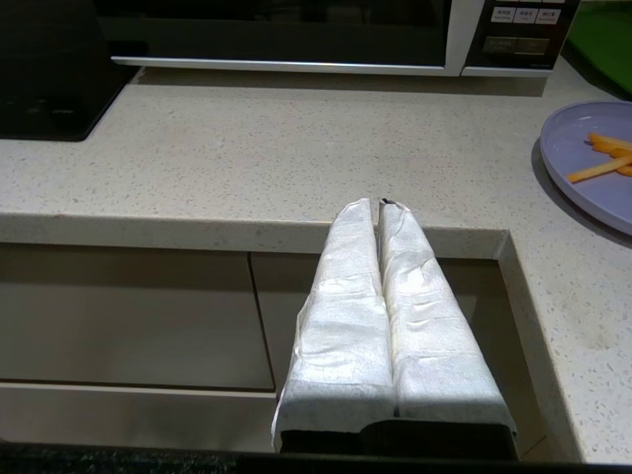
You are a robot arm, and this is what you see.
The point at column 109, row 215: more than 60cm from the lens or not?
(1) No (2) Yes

(1)

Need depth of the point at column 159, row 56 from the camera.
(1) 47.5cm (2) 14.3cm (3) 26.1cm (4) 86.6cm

(1)

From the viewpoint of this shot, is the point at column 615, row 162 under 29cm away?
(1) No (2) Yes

(1)

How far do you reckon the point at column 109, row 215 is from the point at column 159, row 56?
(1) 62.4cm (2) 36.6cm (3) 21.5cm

(3)

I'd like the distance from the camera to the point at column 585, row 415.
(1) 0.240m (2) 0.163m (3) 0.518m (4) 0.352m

(1)

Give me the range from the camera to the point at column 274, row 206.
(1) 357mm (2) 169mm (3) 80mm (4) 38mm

(1)

